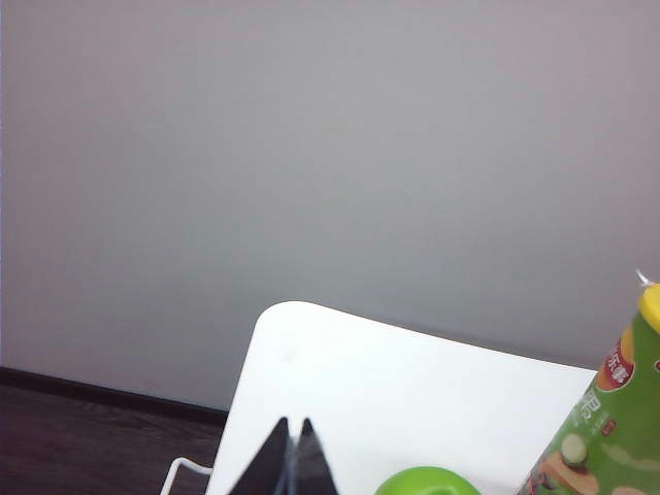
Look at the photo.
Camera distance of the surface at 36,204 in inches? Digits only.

33.3

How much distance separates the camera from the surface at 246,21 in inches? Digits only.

25.8

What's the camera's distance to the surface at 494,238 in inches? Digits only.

32.3

